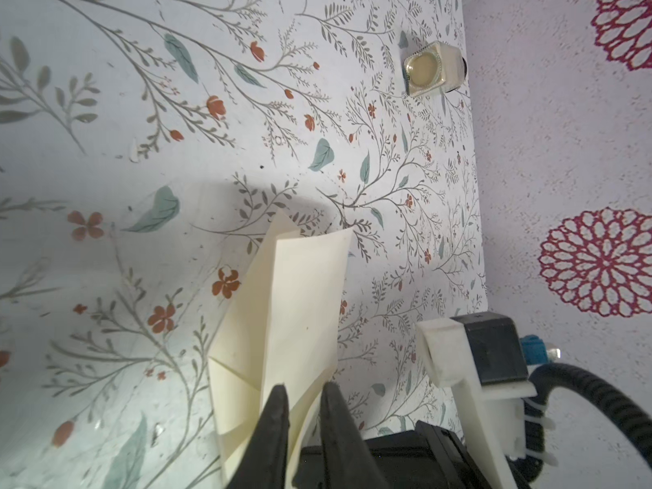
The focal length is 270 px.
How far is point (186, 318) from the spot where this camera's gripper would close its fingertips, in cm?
7.7

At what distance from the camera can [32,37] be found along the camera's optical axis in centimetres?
9.6

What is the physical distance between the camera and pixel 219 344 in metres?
0.146

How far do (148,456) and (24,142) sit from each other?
0.134 m

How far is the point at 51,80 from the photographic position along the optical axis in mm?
100

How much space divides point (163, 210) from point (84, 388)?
0.251ft

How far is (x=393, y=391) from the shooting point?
285 mm

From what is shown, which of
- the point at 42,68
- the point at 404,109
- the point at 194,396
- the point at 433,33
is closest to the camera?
the point at 42,68

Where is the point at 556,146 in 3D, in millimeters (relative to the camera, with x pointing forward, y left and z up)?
(523, -410, 165)

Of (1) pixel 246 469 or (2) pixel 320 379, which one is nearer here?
(1) pixel 246 469

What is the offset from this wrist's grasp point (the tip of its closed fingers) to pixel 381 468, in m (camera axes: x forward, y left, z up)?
(0.061, -0.038, -0.066)

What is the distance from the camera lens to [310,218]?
0.205 metres

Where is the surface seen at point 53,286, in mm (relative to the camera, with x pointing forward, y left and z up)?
(98, 106, -15)

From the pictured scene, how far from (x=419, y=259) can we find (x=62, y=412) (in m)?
0.330

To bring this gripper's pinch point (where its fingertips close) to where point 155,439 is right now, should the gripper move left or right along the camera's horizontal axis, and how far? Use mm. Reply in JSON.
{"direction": "left", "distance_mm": 71}

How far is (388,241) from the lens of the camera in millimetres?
289

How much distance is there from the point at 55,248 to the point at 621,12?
750 mm

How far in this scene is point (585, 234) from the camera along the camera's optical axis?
512 millimetres

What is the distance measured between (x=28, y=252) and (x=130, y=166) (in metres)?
0.049

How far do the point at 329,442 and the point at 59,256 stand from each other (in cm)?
11.7

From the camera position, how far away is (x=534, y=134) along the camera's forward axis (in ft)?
1.771

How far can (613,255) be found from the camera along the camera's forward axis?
49.6 cm

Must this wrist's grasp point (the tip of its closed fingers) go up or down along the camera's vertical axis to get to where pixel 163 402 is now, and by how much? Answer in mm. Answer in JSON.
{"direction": "down", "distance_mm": 20}

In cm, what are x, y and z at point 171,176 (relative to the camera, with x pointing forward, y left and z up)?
(13.2, 7.8, 3.2)

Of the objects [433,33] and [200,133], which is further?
[433,33]

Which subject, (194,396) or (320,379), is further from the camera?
(320,379)

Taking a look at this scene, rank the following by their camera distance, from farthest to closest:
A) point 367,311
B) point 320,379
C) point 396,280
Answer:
point 396,280 → point 367,311 → point 320,379
